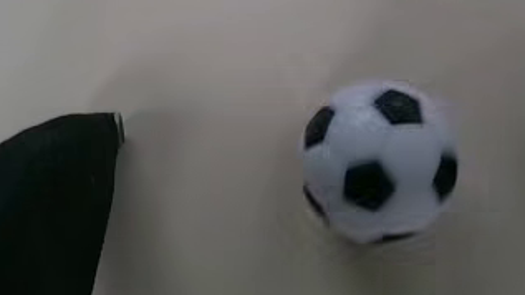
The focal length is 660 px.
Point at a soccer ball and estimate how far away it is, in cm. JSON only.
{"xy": [380, 145], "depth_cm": 8.5}
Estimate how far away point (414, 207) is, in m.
0.087
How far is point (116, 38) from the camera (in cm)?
11.0
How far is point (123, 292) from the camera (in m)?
0.094
